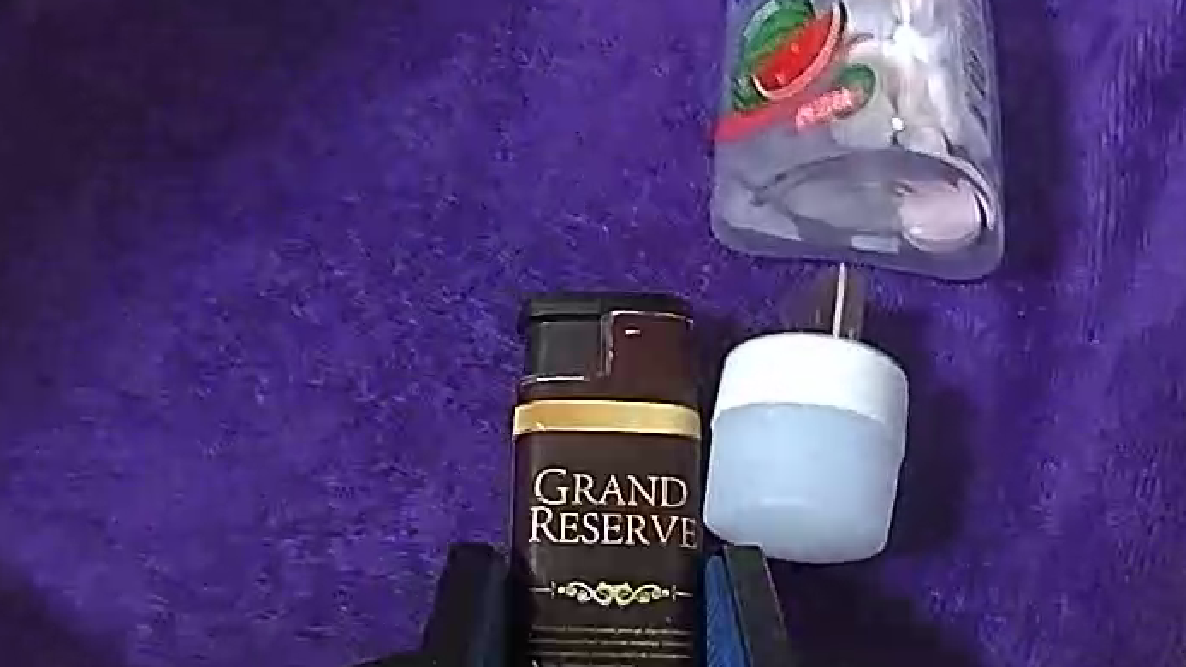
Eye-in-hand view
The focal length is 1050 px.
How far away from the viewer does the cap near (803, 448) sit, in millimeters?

around 115 mm

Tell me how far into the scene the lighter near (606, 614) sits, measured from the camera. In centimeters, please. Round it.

around 12 cm

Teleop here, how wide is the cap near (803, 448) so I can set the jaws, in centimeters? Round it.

around 2 cm

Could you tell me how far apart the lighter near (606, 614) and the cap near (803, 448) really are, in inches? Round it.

around 1 in

